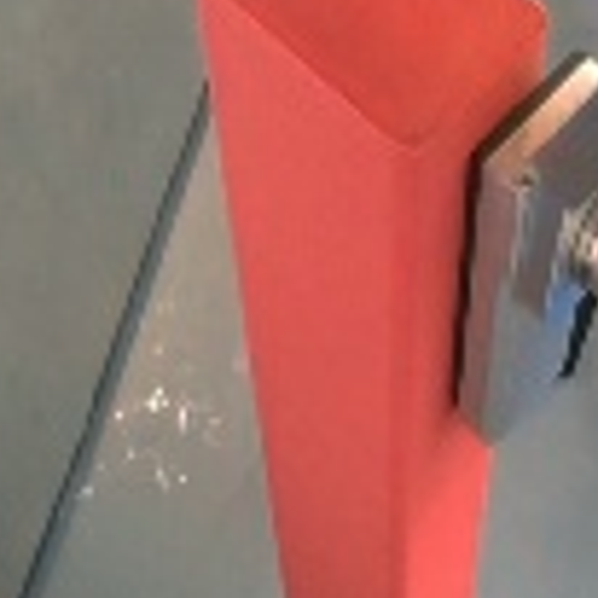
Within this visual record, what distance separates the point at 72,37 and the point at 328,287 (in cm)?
37.6

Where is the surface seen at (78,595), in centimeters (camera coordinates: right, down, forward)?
(-9.6, 9.7, 39.3)

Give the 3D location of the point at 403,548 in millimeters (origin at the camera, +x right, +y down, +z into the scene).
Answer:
(18, 33, 154)

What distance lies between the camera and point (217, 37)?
0.12 meters

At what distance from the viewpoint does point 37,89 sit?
451mm

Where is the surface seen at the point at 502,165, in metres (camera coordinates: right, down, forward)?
(0.024, -0.012, 0.108)

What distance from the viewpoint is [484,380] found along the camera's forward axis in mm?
127

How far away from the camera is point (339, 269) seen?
0.12 metres

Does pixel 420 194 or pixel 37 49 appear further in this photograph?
pixel 37 49

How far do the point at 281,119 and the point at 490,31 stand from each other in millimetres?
27

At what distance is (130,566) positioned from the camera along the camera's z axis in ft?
1.32

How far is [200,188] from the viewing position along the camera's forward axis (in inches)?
20.25

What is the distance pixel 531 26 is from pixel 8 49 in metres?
0.38

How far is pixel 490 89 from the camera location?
108 mm

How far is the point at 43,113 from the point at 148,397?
0.11 metres

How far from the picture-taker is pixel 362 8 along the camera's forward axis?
0.12m

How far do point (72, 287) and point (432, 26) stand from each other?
349mm

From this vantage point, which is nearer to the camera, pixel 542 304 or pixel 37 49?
pixel 542 304

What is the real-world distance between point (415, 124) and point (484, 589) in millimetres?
325

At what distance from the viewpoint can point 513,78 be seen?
11.1 cm
